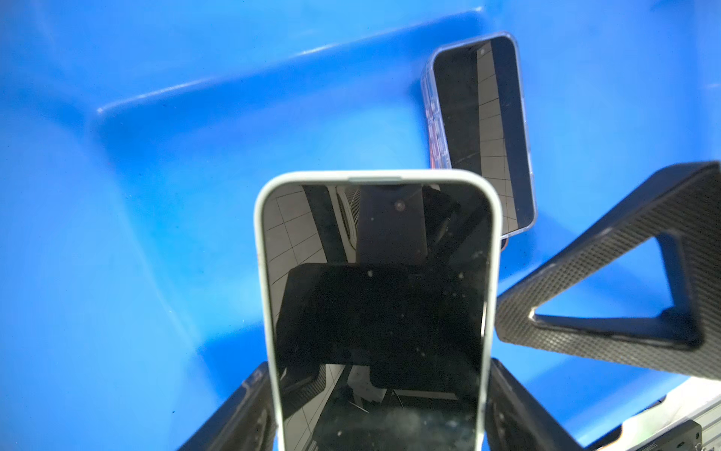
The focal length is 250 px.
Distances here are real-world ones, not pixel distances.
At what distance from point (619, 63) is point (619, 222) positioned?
14.0 centimetres

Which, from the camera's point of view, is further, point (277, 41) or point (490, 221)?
point (277, 41)

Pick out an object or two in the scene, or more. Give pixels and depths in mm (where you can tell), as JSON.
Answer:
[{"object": "box wall", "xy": [156, 195], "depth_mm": 184}, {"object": "pale-cased phone", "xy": [378, 292]}]

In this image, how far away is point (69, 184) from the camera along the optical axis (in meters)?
0.166

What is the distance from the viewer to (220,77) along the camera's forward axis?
0.598 feet

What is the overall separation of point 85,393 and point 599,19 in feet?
1.270

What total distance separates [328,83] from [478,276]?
180 mm

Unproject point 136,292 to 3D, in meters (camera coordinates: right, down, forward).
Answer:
(-0.173, 0.047, 0.187)

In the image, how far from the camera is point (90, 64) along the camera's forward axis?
0.531 feet

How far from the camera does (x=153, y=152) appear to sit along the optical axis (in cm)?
18.0

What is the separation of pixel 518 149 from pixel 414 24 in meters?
0.127

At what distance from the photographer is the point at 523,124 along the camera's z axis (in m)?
0.202

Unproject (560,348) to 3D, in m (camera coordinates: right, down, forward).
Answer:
(0.065, 0.040, 0.087)

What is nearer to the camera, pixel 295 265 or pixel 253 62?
pixel 295 265

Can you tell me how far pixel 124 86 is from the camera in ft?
0.558

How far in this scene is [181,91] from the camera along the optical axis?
179mm

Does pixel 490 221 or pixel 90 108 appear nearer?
pixel 490 221

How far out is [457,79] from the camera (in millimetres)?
192
